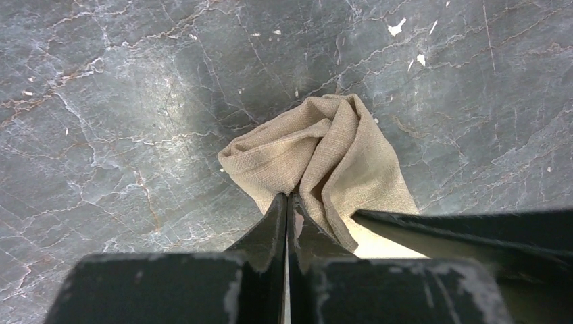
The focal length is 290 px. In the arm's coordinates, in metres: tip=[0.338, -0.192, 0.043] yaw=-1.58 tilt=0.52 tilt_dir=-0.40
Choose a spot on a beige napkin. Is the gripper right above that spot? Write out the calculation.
Beige napkin: at (321, 148)
Where the gripper would land: (276, 172)
Error right in the picture ≈ 0.018 m
Error up in the picture ≈ 0.024 m
Picture right, in the arm's axes = (cos(yaw), sin(yaw)) = (cos(-1.58), sin(-1.58)) = (-0.009, -1.000)
Picture up, in the arm's axes = (-sin(yaw), cos(yaw)) = (1.000, -0.009)
Move = error right · picture right + error up · picture up = 0.018 · (-0.009, -1.000) + 0.024 · (1.000, -0.009) = (0.024, -0.018) m
Goal = tip + move = (0.338, -0.192) + (0.024, -0.018) = (0.362, -0.210) m
Distance to move = √(0.024² + (-0.018)²) = 0.030 m
Lined up (within 0.02 m)? 0.030 ≥ 0.02, so no
